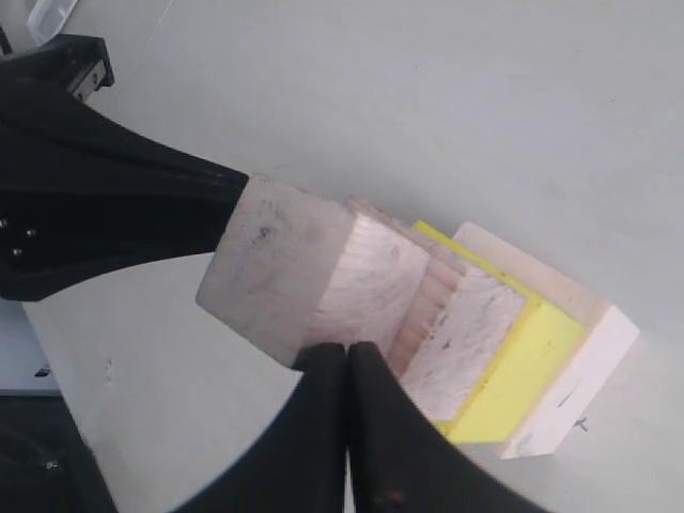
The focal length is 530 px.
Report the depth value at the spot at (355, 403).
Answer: 94 millimeters
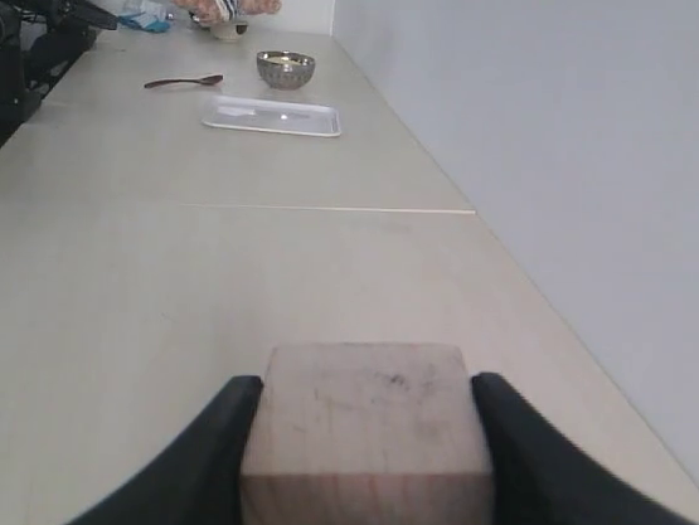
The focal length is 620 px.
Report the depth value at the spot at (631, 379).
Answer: 590 millimeters
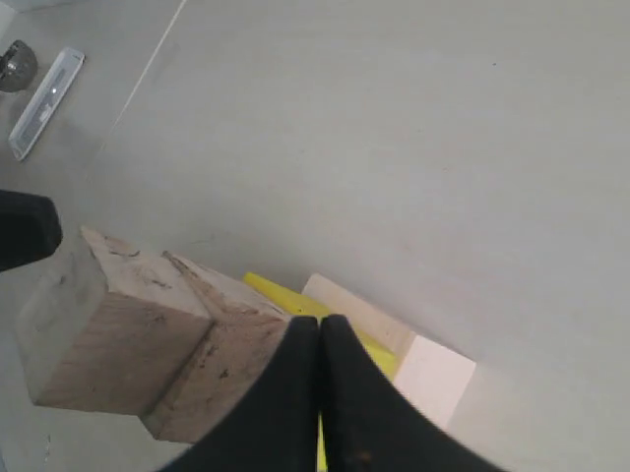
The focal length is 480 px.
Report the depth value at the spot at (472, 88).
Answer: 365 millimeters
